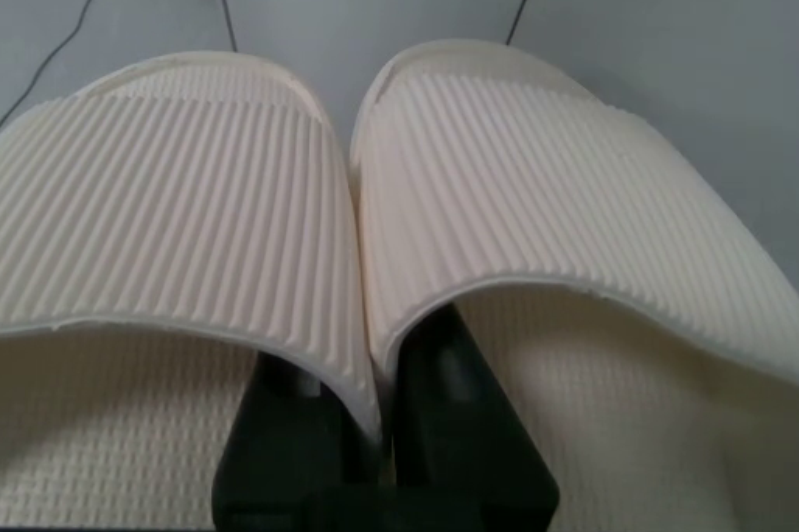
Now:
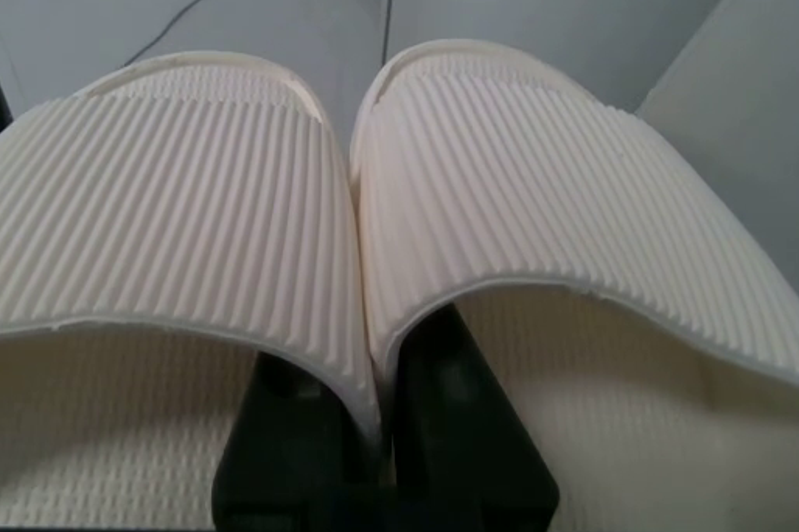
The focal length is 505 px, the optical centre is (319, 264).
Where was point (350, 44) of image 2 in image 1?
hidden
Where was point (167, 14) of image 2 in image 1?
[31, 72]
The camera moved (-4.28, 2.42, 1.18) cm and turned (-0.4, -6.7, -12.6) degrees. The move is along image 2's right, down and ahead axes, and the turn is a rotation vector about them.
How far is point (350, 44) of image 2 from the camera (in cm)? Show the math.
In image 1: hidden, so can't triangulate
Depth by eye ≈ 93.1 cm
